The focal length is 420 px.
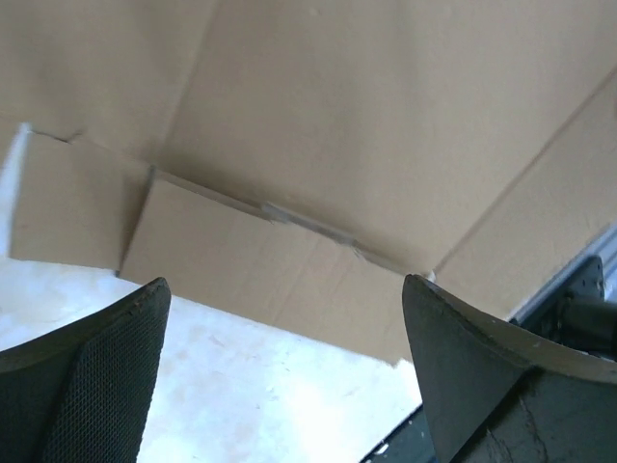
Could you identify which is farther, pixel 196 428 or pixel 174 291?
pixel 196 428

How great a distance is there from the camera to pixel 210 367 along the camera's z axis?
0.251m

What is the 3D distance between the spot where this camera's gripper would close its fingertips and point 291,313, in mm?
127

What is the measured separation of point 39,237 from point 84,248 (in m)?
0.020

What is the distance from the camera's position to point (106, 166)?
0.203 m

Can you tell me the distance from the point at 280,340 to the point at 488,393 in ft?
0.669

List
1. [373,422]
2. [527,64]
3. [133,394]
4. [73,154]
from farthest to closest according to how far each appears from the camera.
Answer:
1. [373,422]
2. [527,64]
3. [73,154]
4. [133,394]

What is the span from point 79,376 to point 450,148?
226 millimetres

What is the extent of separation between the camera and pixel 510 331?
96mm

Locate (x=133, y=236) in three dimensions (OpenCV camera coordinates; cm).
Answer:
(-9.2, 0.3, 21.4)

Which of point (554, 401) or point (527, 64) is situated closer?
point (554, 401)

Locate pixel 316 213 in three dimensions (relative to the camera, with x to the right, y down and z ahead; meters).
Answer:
(0.005, -0.011, 0.268)

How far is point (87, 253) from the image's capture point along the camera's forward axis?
203 mm

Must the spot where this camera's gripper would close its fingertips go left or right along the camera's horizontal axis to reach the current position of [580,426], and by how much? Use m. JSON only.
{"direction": "right", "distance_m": 0.046}

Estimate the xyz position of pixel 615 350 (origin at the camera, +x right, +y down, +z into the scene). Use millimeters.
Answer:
(308, 120, 430)

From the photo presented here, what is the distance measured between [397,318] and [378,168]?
114mm

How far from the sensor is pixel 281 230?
0.799 ft

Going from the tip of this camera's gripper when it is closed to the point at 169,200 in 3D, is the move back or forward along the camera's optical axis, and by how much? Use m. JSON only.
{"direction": "forward", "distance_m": 0.064}

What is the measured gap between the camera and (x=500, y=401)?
82 millimetres

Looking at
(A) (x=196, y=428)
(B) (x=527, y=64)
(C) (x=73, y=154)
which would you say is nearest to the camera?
(C) (x=73, y=154)

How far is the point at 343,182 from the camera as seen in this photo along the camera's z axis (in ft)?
0.853

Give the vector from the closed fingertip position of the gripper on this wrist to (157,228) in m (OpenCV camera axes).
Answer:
(-0.073, -0.021, 0.068)

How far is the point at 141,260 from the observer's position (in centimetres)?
21.8

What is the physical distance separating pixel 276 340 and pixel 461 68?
0.646 ft

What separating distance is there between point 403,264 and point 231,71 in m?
0.167

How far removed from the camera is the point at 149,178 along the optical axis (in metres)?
0.216

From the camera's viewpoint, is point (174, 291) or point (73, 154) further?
point (174, 291)
